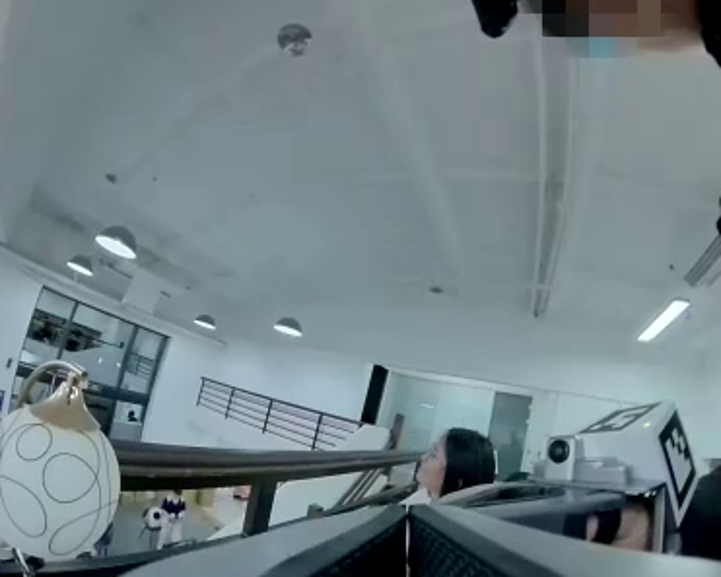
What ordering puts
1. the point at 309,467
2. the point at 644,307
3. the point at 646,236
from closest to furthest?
the point at 309,467
the point at 646,236
the point at 644,307

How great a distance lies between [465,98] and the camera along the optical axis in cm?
225.2

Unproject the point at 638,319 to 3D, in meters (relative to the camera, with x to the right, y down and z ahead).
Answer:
(4.395, 0.233, 3.479)

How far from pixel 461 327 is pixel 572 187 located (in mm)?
3301

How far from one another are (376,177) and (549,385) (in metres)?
4.168

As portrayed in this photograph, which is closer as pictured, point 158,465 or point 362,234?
point 158,465

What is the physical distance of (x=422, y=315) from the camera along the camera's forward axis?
559.7cm

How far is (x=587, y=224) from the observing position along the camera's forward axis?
2636 millimetres

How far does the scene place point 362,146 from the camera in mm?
3054

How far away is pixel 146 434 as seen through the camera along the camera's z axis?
242.57 inches

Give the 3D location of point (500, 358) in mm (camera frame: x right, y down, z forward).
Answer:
(2433, 1152, 4636)

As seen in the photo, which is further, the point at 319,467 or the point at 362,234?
the point at 362,234

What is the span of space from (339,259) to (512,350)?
11.221ft

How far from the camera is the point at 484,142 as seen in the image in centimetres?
254.4

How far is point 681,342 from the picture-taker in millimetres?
3100

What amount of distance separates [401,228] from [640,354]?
4.499 meters

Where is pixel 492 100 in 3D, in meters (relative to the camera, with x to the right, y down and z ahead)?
(0.989, -1.593, 2.168)

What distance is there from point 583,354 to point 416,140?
425.6 cm

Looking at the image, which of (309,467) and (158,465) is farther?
(309,467)

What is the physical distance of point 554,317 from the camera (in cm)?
444.8

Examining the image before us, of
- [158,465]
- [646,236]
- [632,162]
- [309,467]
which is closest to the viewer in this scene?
[158,465]

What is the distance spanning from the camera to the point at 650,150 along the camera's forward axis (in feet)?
5.571

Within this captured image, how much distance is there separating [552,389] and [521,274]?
206.3 centimetres
